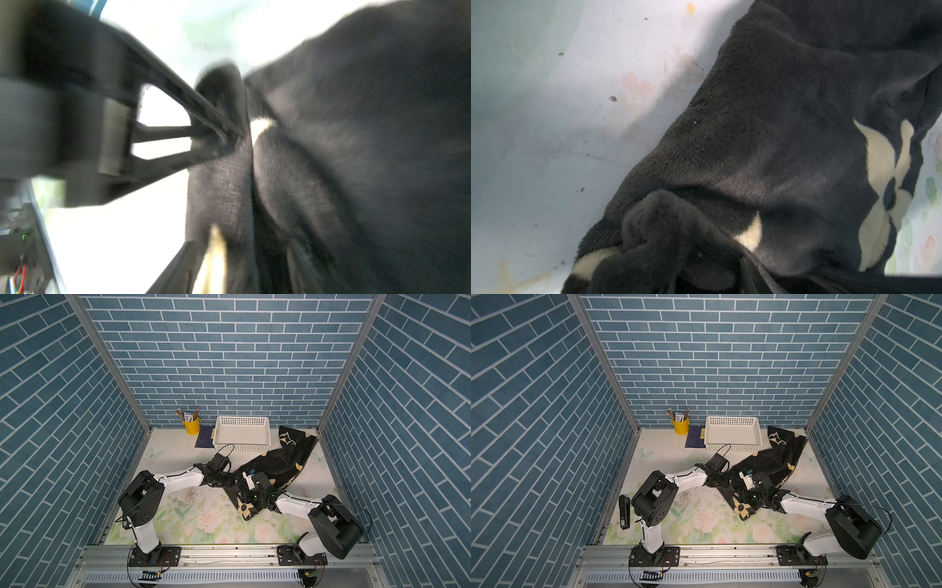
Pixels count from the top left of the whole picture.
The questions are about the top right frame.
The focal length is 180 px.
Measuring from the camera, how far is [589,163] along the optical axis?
0.101 metres

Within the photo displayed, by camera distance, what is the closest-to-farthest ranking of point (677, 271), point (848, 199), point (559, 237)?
point (677, 271), point (559, 237), point (848, 199)

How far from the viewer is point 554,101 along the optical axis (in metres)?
0.094

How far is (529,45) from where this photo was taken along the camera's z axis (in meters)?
0.090

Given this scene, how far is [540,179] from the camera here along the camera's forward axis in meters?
0.093

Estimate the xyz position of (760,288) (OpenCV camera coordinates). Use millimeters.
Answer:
(21, 51, 67)

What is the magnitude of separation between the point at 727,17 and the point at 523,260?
0.577 feet

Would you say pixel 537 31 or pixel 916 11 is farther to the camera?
pixel 916 11

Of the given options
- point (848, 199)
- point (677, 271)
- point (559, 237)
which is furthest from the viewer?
point (848, 199)

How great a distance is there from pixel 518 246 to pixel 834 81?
0.662ft

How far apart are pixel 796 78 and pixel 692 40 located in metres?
0.068

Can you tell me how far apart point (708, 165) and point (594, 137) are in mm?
65

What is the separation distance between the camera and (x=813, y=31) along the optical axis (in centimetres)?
11.9

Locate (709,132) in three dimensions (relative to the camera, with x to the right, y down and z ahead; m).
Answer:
(0.002, -0.007, 0.094)

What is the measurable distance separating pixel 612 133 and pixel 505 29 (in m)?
0.061

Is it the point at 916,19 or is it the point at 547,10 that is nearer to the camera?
the point at 547,10

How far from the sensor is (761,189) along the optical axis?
0.332ft

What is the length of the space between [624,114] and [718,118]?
5.5cm

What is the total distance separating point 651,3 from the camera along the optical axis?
0.353 feet

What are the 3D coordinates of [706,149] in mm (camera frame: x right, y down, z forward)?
(0, 1, 93)

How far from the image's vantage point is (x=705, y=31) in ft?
0.391

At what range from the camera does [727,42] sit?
0.109 m

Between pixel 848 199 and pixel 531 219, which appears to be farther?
pixel 848 199
